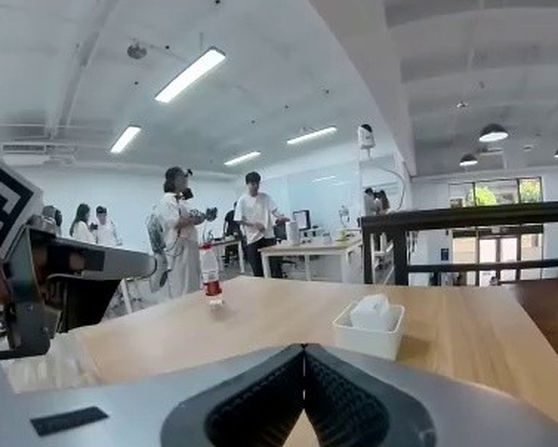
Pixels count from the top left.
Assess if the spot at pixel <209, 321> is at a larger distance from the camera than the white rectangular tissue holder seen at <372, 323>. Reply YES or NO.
YES.
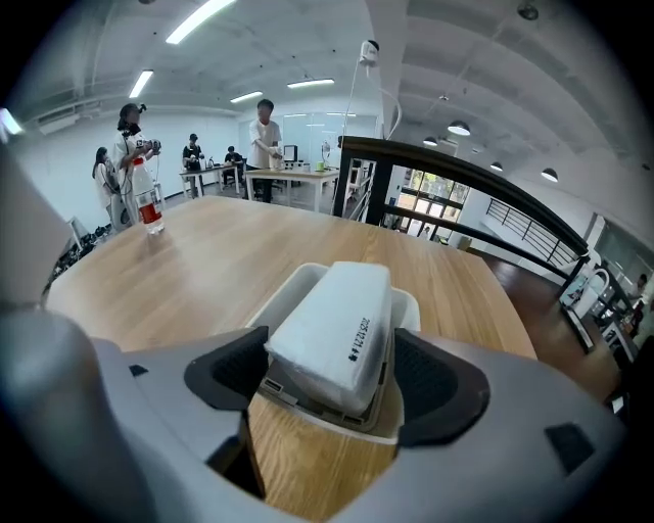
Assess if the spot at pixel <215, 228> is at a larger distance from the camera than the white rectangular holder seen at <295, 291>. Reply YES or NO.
YES.
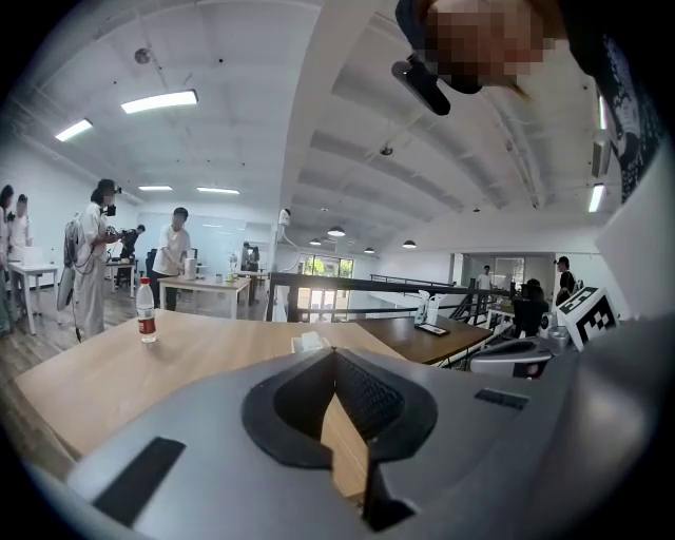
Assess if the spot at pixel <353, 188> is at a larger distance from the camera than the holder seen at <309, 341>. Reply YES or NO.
YES.
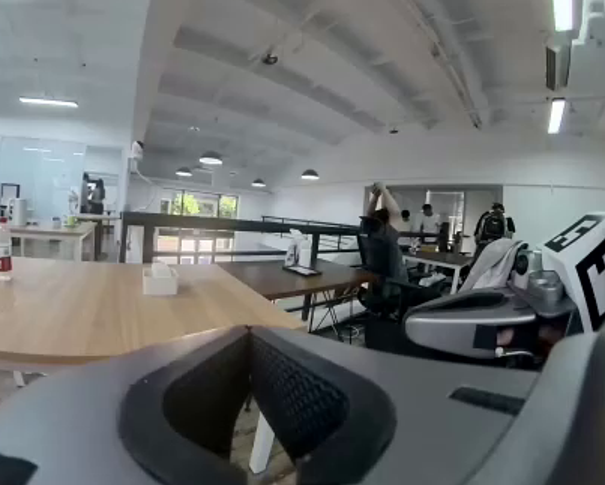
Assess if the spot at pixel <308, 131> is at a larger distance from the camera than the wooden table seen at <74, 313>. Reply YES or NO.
YES.
